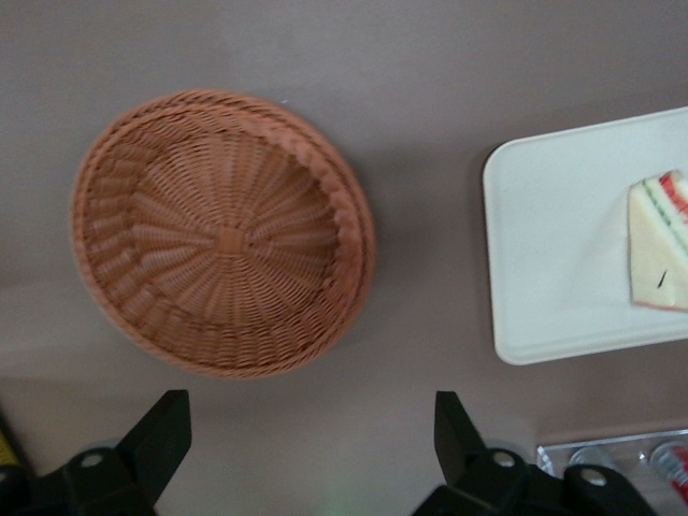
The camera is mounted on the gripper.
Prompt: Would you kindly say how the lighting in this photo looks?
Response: Dim and soft

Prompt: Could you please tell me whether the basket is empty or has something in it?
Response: The basket is empty.

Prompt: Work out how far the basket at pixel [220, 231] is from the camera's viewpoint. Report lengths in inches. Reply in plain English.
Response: I'd estimate 17.2 inches.

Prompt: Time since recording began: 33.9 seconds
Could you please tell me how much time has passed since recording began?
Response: 33.9 seconds have passed since recording began.

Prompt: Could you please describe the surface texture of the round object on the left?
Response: Woven, like wicker

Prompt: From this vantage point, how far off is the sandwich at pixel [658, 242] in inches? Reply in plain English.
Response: Somewhere near 16.6 inches.

